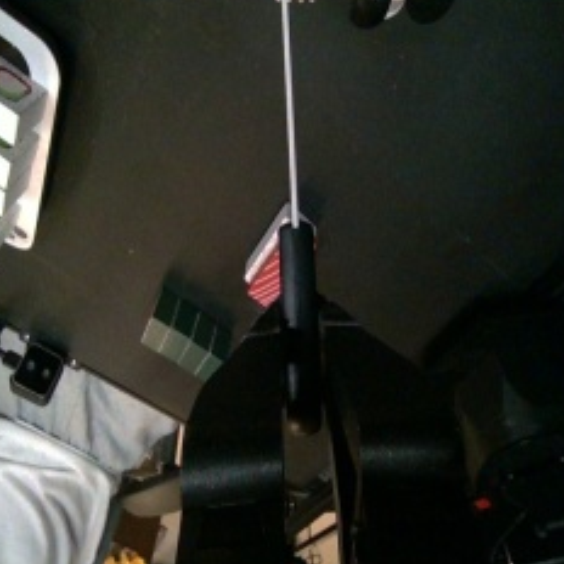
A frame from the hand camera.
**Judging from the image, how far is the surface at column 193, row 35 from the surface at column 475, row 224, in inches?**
10.8

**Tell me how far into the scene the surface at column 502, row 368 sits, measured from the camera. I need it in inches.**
15.8

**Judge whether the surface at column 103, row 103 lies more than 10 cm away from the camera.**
yes

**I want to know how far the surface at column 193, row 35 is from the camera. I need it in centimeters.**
28.7

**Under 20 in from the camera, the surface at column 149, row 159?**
yes

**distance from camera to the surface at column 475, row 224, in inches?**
13.8

